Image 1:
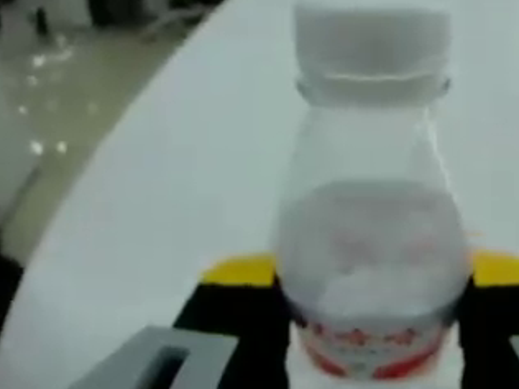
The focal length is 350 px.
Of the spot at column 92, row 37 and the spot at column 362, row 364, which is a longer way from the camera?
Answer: the spot at column 92, row 37
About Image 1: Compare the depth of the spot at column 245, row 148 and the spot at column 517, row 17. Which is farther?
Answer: the spot at column 517, row 17
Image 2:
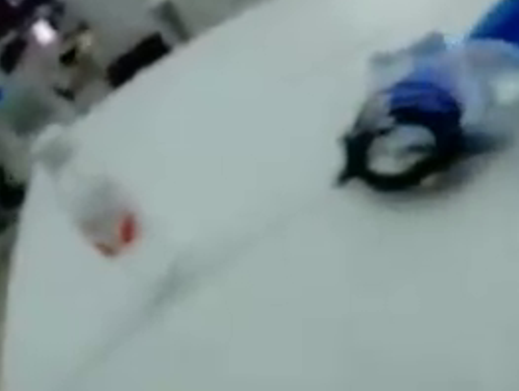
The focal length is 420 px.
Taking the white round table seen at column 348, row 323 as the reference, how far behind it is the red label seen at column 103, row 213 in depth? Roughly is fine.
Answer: 6 centimeters
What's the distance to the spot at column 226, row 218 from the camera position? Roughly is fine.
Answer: 41 centimeters
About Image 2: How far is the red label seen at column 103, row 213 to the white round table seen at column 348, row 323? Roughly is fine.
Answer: 20 centimeters
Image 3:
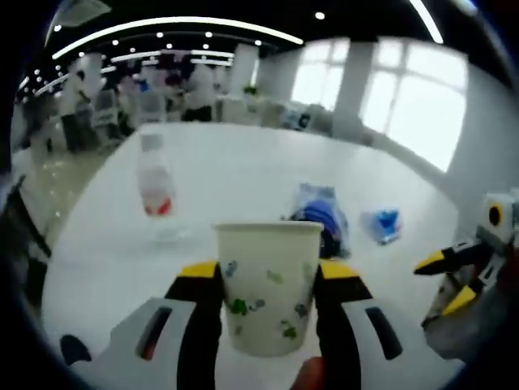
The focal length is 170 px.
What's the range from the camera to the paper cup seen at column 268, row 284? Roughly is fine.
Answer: 8 centimeters
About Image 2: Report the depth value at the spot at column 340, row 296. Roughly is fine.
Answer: 28 centimeters
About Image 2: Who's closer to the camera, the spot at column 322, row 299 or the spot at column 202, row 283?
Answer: the spot at column 322, row 299
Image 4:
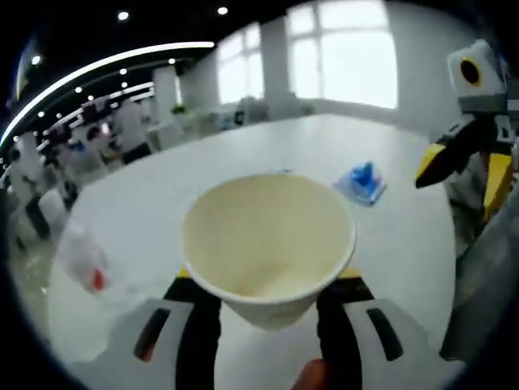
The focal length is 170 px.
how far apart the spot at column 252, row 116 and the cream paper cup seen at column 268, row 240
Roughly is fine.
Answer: 229 centimeters
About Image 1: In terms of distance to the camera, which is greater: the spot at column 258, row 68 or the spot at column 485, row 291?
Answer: the spot at column 258, row 68
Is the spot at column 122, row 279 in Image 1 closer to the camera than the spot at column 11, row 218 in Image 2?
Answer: yes
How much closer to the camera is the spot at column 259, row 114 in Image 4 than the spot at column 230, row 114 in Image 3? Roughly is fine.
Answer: 50 centimeters
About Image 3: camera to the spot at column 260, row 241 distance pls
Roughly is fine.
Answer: 8 centimeters
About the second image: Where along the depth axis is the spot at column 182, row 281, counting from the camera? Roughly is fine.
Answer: 37 centimeters
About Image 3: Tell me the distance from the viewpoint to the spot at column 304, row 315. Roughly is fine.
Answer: 8 centimeters
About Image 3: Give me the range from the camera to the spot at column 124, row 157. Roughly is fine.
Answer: 42 centimeters
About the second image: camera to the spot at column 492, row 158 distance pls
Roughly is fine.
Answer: 31 centimeters
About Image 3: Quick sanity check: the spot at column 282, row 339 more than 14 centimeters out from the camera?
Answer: no
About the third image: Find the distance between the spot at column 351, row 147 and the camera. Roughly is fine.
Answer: 123 centimeters
